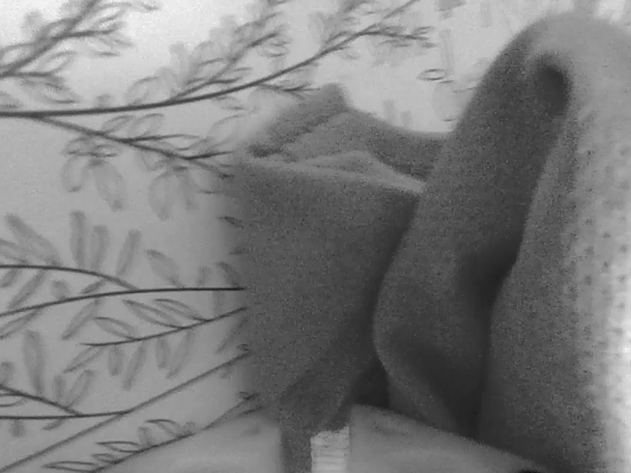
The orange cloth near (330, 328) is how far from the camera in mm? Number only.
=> 78
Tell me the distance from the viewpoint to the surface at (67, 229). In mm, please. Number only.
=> 60
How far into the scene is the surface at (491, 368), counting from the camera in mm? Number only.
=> 71
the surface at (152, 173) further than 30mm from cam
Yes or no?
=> yes
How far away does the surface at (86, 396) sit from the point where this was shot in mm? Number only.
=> 65
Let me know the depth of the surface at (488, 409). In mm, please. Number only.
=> 73
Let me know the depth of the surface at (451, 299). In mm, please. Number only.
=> 71
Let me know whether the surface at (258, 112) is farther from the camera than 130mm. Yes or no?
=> no
